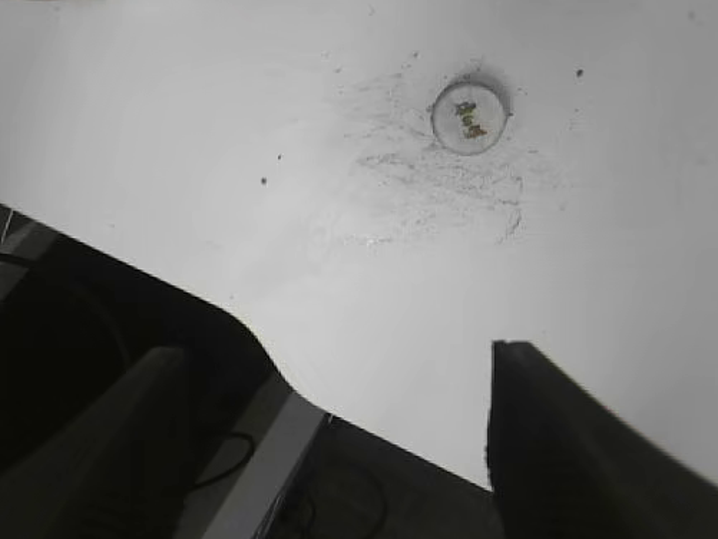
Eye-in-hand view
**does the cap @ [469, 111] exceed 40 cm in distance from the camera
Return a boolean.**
false

